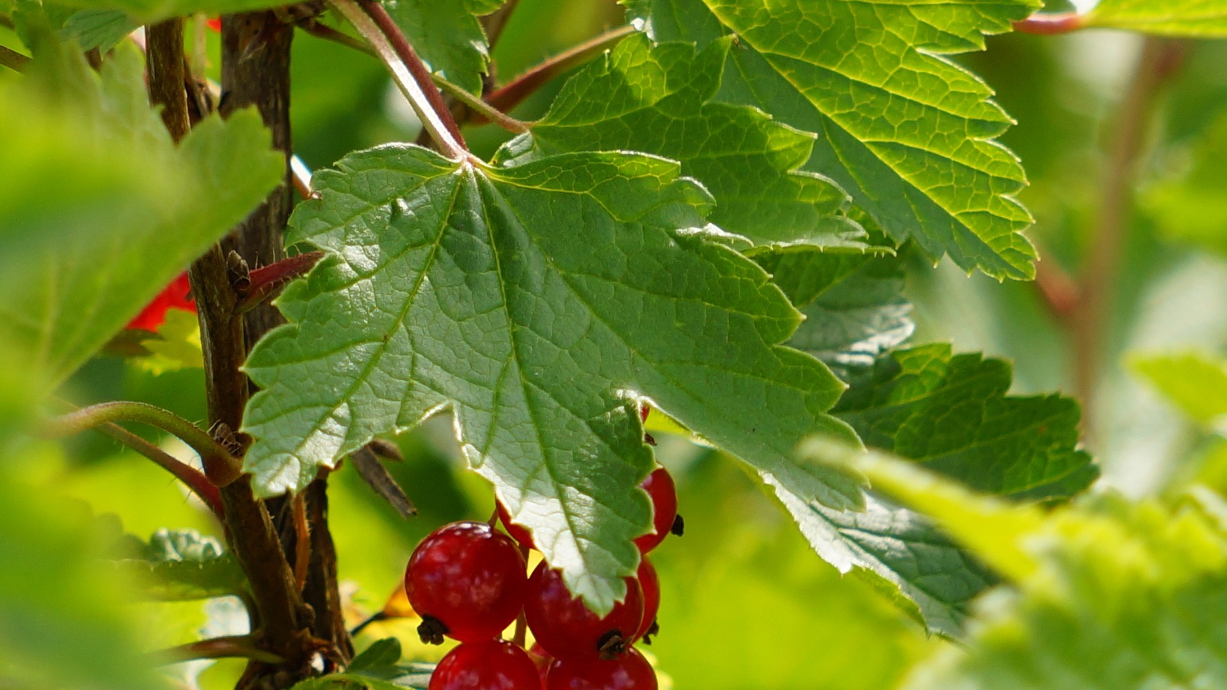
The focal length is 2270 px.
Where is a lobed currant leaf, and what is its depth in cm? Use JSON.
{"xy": [534, 338], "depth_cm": 17.2}
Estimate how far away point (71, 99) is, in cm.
15.8
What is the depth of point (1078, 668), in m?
0.13
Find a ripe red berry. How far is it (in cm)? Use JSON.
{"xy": [464, 583], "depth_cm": 18.3}
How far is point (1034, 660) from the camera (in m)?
0.13
